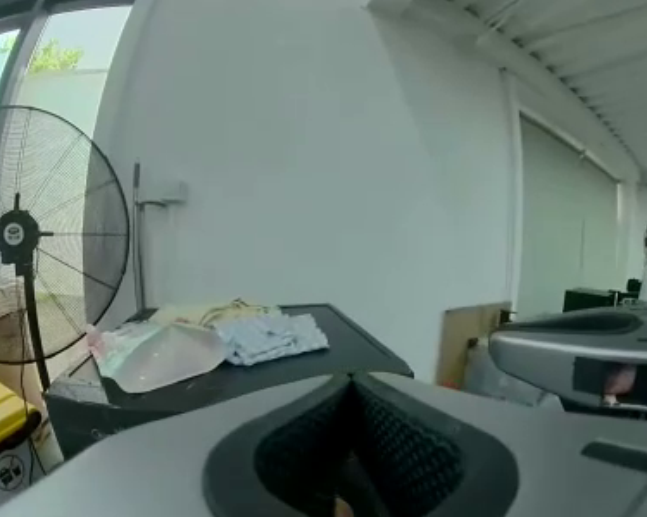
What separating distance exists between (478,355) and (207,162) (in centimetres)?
173.6

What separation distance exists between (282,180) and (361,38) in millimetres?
854

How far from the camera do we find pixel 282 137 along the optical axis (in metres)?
1.005

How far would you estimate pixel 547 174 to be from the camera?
182.6 centimetres

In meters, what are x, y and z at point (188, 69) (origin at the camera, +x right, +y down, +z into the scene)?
(-0.550, -0.748, 0.848)

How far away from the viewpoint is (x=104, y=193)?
0.801 meters

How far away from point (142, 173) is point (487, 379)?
1974 millimetres

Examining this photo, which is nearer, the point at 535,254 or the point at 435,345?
the point at 435,345

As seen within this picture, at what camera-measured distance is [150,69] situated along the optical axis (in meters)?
0.800

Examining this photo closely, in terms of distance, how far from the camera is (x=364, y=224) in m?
1.165

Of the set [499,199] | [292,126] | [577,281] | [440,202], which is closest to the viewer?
[292,126]

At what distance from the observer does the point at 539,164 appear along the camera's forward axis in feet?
5.794

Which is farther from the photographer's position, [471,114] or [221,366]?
[471,114]

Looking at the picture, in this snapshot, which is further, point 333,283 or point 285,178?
point 333,283

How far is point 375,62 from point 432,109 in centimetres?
39.9

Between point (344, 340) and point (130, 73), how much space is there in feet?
4.070

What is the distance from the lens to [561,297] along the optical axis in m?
2.068

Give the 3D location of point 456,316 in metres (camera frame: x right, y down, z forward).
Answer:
(0.775, 0.345, 1.399)

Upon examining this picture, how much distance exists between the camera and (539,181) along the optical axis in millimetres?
1775

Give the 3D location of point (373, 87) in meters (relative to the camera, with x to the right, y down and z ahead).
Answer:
(0.232, -0.834, 1.107)

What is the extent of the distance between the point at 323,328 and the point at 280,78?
101.2cm

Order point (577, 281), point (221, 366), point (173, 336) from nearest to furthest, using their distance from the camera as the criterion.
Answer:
point (173, 336)
point (221, 366)
point (577, 281)

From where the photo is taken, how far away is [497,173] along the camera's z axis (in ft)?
4.760
